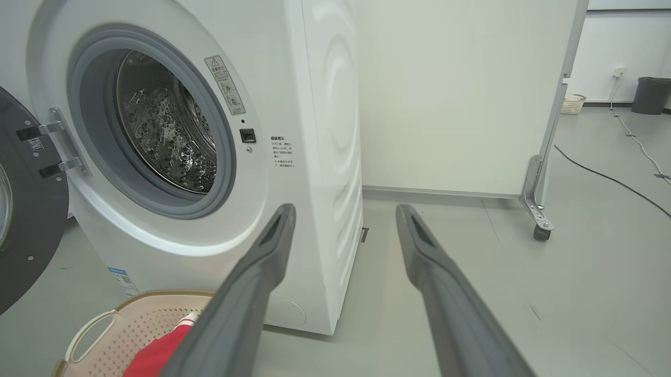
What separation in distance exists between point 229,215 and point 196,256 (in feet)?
0.44

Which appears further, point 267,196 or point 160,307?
point 160,307

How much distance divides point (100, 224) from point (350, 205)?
59.2cm

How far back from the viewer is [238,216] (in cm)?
48.2

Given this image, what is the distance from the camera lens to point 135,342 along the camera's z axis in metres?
0.56

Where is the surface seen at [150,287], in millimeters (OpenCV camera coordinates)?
(-472, 207, 655)

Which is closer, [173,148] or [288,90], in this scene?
[288,90]

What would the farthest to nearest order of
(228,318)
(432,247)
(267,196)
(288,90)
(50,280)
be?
(50,280) → (267,196) → (288,90) → (432,247) → (228,318)

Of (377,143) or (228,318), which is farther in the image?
(377,143)

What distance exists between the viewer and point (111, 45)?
1.228 feet

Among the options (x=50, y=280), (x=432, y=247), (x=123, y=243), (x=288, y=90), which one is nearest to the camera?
(x=432, y=247)

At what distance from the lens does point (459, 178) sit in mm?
975

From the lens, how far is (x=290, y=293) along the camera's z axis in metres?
0.53

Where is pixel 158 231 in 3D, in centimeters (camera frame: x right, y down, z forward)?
(-38.2, 5.2, 55.8)

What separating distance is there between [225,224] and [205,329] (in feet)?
1.56

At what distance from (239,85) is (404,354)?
0.60 m

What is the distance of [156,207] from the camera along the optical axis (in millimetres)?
525

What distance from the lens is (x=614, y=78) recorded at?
7.606 ft

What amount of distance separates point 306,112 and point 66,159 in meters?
0.52

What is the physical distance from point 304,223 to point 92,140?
0.45 m

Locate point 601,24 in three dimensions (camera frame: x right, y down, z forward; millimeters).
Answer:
(2455, -1669, 2151)

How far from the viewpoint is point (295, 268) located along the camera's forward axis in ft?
1.61

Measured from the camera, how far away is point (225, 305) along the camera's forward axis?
0.217 ft
